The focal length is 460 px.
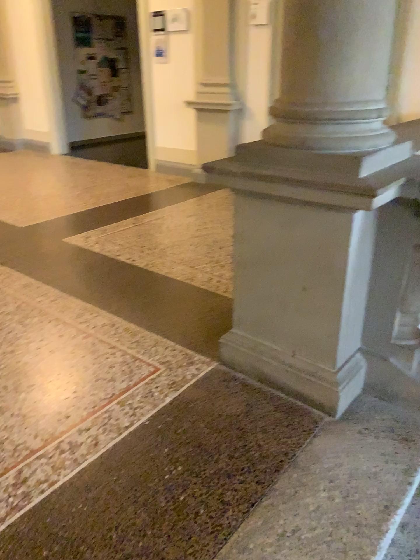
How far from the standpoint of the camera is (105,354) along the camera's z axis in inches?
86.3

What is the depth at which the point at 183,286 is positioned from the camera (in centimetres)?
285

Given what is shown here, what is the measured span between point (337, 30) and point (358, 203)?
0.54 m

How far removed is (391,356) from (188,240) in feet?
6.72

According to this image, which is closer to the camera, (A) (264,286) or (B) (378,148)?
(B) (378,148)

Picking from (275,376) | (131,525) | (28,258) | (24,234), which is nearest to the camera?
(131,525)

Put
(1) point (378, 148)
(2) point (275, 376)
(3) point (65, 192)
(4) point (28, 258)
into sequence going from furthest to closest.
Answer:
(3) point (65, 192), (4) point (28, 258), (2) point (275, 376), (1) point (378, 148)

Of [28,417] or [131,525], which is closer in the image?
[131,525]

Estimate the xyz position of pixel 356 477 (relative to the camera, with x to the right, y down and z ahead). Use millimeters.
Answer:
(486, 669, 1528)

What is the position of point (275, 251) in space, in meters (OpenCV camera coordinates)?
(0.25, -0.08, 1.74)

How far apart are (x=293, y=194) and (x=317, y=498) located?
967mm

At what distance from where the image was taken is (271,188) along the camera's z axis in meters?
1.54

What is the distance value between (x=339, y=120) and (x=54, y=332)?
5.54 ft

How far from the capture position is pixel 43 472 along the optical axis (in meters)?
1.55

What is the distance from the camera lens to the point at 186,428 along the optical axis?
5.69ft

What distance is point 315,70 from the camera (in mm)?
1497

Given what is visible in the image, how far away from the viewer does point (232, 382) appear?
78.3 inches

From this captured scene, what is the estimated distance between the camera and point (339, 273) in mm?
1618

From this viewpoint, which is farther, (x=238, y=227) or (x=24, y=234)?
(x=24, y=234)

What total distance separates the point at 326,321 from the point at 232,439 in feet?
1.80

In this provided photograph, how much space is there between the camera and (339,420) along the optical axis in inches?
70.4

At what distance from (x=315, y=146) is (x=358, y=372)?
91 centimetres

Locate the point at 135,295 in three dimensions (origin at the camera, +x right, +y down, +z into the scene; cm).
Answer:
(-43, 13, 274)
